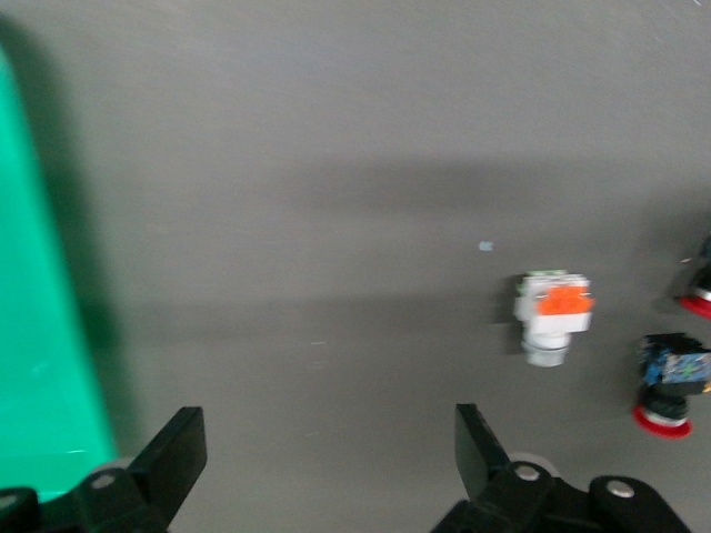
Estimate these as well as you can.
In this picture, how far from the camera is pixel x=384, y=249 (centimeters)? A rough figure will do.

29 cm

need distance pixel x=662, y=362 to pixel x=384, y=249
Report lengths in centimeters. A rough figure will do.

22 cm

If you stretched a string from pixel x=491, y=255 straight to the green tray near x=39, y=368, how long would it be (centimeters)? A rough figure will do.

33 cm

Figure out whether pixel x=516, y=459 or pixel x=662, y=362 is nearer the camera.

pixel x=662, y=362

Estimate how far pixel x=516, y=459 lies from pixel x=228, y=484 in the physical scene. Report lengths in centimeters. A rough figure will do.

25 cm

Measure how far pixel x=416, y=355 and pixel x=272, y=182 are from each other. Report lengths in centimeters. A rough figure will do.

16 cm

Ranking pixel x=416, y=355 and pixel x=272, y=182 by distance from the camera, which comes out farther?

pixel x=416, y=355

